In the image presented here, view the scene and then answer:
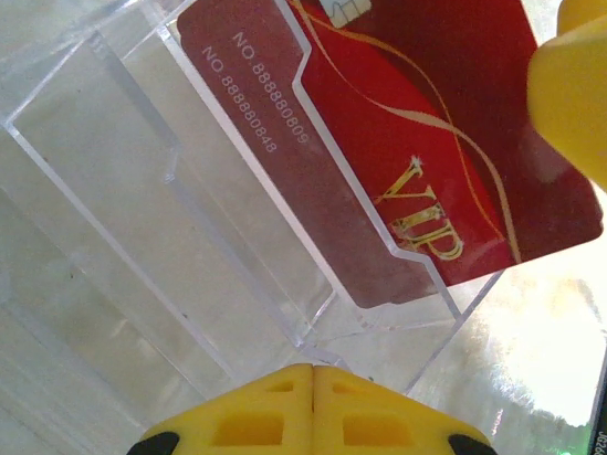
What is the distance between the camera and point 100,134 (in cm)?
11.6

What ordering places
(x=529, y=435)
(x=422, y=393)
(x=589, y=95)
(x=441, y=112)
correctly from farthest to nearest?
(x=529, y=435) → (x=422, y=393) → (x=441, y=112) → (x=589, y=95)

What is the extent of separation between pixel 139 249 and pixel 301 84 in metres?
0.064

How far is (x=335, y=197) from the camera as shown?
0.355 ft

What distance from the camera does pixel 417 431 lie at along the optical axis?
0.065m

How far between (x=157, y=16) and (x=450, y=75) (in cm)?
8.9

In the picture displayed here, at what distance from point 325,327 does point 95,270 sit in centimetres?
8.3

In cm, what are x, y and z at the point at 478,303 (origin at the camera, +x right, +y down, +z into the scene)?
(9.2, 4.0, 22.6)

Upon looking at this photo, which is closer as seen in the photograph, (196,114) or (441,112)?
(441,112)

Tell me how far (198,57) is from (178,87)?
1.27 inches

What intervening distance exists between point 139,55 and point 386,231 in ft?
0.278

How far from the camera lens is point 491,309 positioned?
0.769 feet

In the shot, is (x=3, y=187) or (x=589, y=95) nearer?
(x=589, y=95)

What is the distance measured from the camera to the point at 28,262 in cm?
10.5

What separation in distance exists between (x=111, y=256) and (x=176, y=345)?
32 mm

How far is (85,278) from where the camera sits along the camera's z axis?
11.2 centimetres

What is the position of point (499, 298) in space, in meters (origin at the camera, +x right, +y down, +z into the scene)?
(0.109, 0.040, 0.240)

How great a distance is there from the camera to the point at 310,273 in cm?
15.8

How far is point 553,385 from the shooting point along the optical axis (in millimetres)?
279

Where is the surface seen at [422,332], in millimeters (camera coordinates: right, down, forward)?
(54, 48, 197)

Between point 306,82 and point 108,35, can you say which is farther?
point 108,35

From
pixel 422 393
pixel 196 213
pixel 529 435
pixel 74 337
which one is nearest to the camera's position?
pixel 74 337

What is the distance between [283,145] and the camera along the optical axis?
4.14 inches
